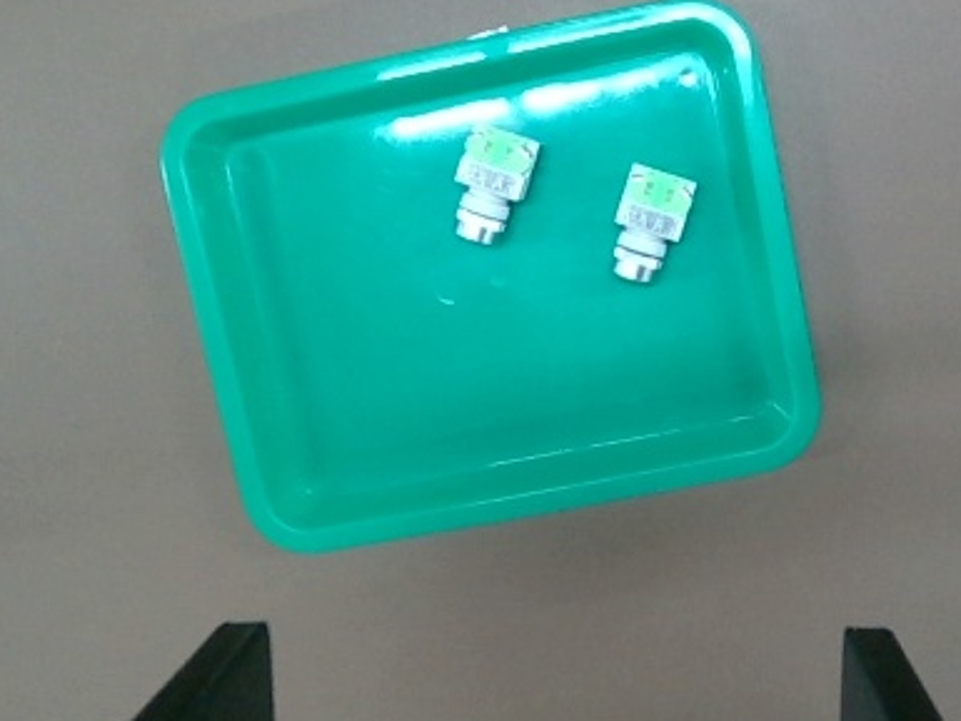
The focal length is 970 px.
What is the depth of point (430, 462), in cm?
57.6
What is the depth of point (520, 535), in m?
0.580
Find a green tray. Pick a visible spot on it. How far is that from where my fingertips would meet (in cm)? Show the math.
Where the fingertips would meet: at (561, 648), depth ~ 16.4 cm
Green tray: at (487, 397), depth ~ 57.1 cm
Ahead = object depth - fingertip depth = 57.1 - 16.4 = 40.7 cm
Right of the fingertips ~ -6.8 cm
Down from the fingertips ~ 0.6 cm
Total distance = sqrt(ahead**2 + right**2 + down**2) = sqrt(40.7**2 + (-6.8)**2 + 0.6**2) = 41.3 cm
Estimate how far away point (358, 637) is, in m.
0.590
